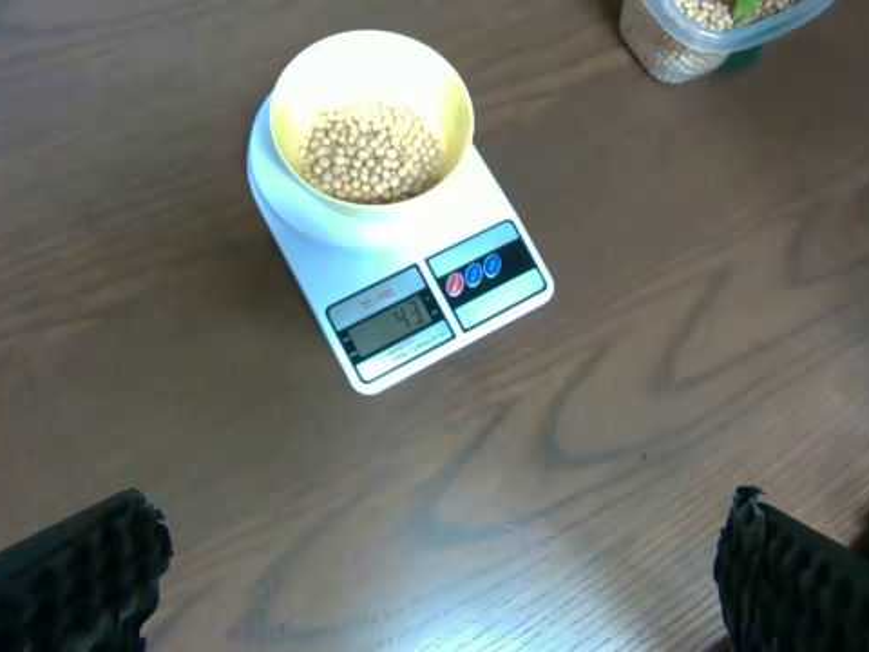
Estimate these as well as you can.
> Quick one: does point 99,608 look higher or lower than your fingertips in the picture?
lower
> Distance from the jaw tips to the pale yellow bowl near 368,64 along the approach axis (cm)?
33.3 cm
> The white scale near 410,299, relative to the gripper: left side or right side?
left
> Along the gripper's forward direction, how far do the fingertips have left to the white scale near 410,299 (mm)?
279 mm
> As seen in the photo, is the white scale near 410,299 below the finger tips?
no
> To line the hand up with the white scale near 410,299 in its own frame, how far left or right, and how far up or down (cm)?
2.5 cm left / 8.0 cm down
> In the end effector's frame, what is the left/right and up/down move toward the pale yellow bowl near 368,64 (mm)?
51 mm left / 58 mm up
